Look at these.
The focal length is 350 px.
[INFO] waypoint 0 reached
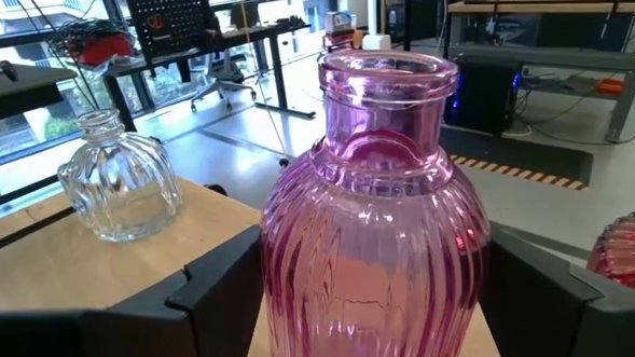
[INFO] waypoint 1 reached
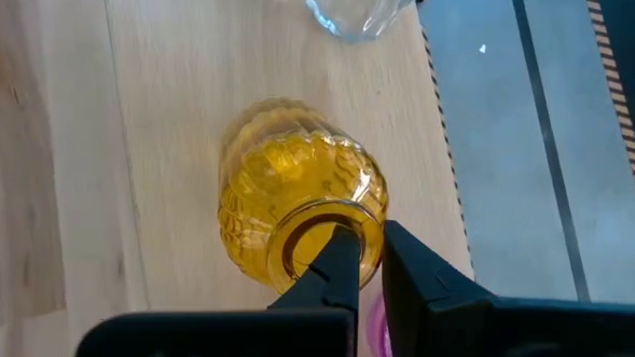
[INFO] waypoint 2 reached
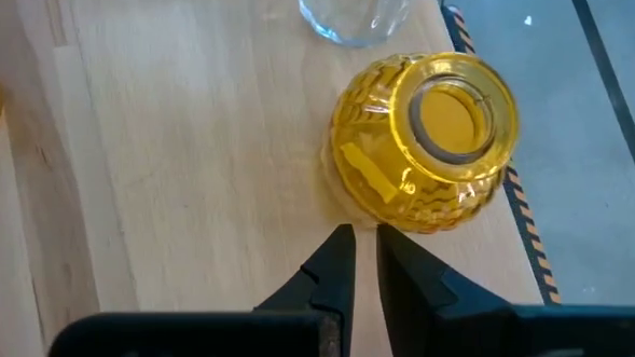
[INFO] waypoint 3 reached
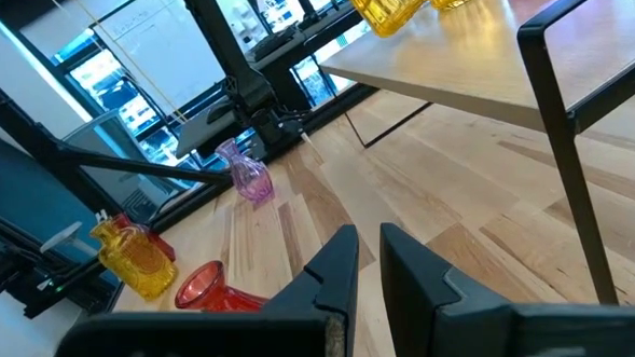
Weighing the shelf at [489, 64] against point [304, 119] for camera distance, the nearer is the shelf at [489, 64].
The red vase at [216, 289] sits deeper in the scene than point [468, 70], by 6 cm.
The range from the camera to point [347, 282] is 7 cm.
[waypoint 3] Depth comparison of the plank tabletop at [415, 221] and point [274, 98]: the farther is point [274, 98].
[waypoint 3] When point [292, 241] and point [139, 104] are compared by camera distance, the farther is point [139, 104].
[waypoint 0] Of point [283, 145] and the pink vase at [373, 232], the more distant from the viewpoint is point [283, 145].
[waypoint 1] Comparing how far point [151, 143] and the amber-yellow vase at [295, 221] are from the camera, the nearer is the amber-yellow vase at [295, 221].
